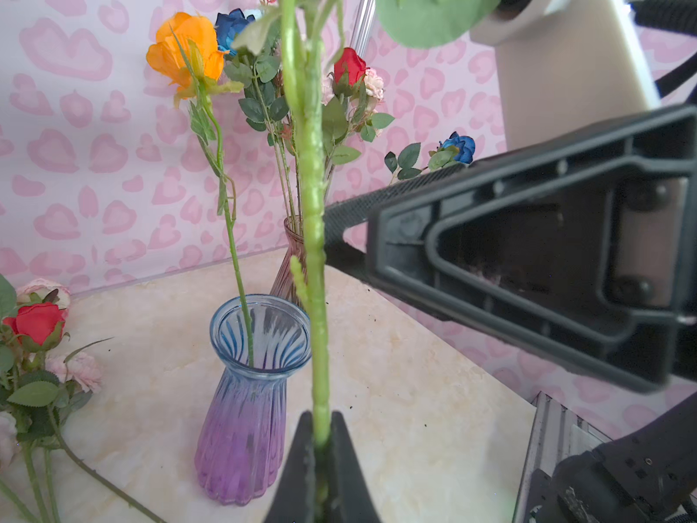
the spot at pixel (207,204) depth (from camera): 65 cm.
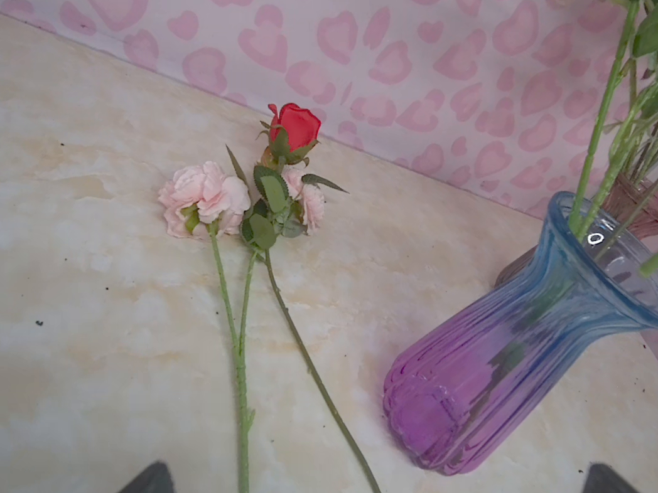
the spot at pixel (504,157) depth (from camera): 75 cm.
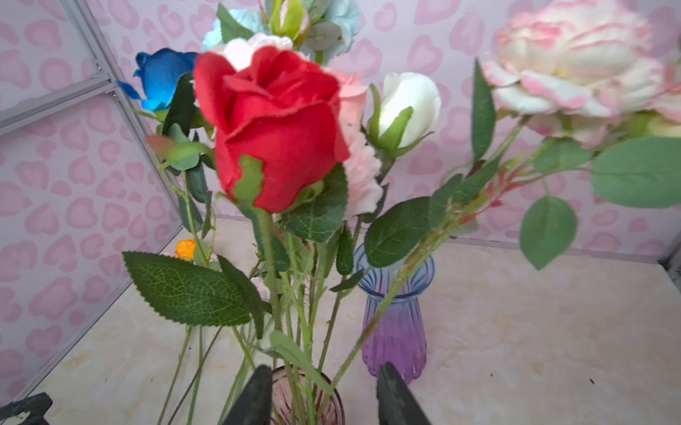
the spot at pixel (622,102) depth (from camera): 14 cm.
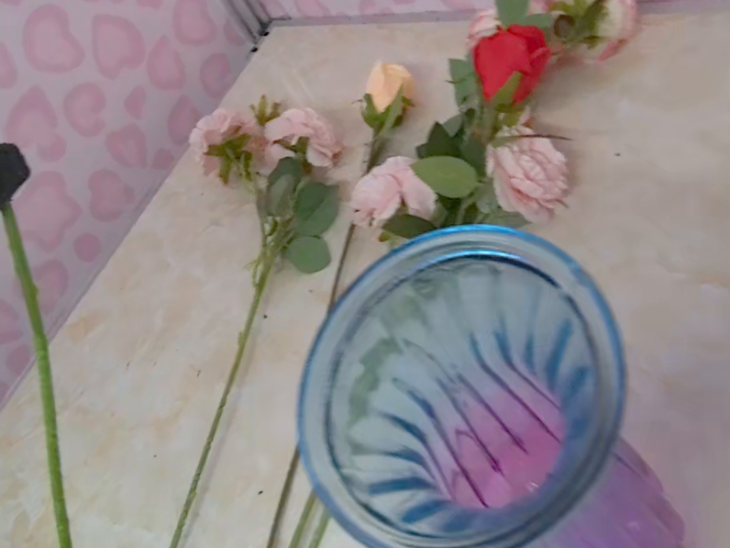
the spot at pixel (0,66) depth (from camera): 65 cm.
